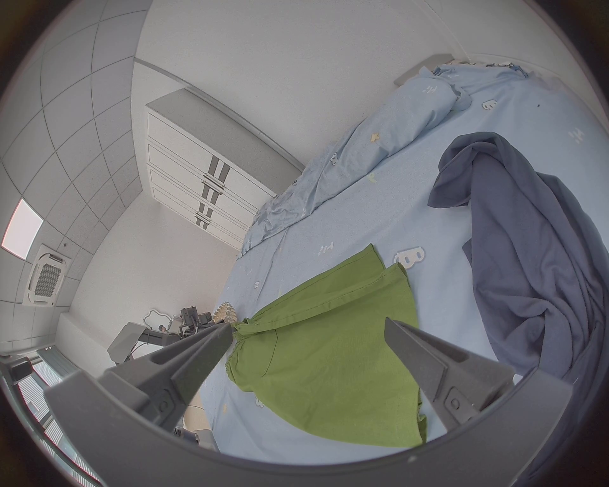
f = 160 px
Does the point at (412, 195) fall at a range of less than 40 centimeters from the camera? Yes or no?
yes
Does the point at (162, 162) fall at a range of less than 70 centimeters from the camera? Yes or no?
no
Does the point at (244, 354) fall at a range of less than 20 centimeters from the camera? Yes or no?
no
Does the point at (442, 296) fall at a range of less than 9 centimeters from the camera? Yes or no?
no
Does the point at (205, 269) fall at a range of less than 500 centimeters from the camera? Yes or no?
yes
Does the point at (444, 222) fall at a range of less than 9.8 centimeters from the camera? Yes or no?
no
